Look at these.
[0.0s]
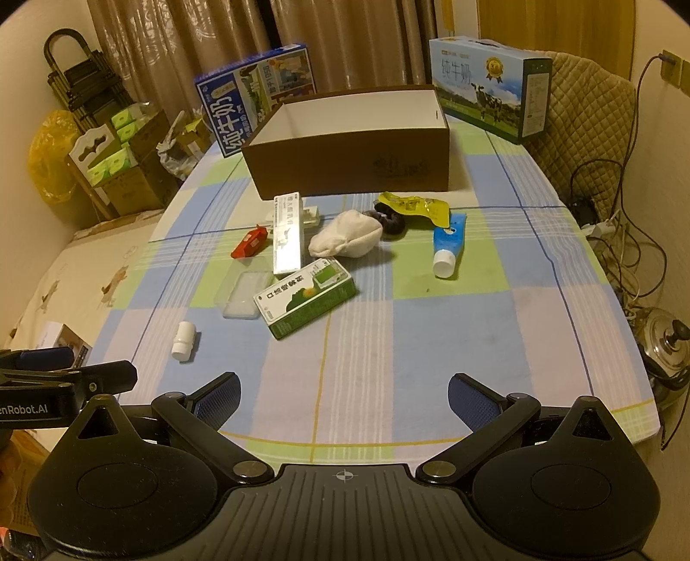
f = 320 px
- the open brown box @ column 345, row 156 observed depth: 0.48 metres.
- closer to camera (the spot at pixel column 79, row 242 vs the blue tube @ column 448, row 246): The blue tube @ column 448, row 246.
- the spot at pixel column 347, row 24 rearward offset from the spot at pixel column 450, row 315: 0.79 metres.
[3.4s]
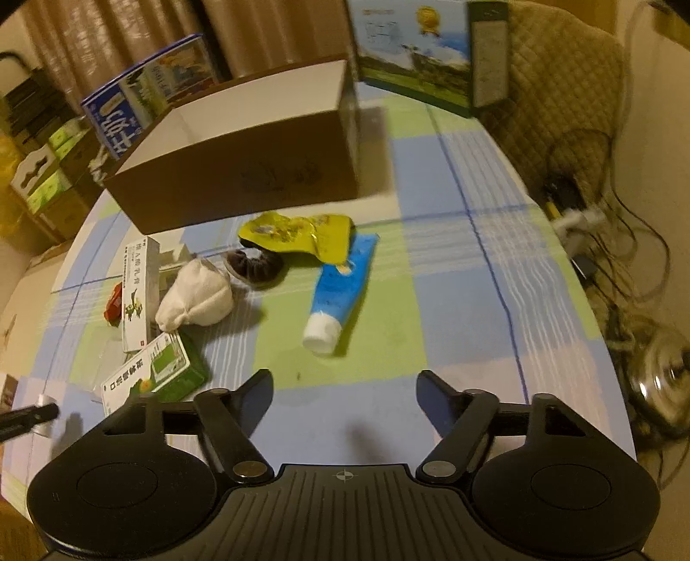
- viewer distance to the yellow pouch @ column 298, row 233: 0.32 metres.
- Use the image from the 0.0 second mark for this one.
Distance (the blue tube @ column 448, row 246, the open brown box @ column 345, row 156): 0.22 metres.
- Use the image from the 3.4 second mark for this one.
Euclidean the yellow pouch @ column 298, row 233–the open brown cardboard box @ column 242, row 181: 0.11 metres.
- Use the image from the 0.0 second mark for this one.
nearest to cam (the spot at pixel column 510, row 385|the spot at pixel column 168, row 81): The spot at pixel column 510, row 385.
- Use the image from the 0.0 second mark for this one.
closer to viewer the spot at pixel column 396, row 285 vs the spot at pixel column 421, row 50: The spot at pixel column 396, row 285.
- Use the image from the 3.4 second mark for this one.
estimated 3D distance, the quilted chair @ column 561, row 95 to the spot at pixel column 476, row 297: 0.65 metres.
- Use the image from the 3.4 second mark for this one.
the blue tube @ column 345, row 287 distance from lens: 0.28 metres.
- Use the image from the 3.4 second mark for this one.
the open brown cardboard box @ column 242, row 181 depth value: 0.35 metres.
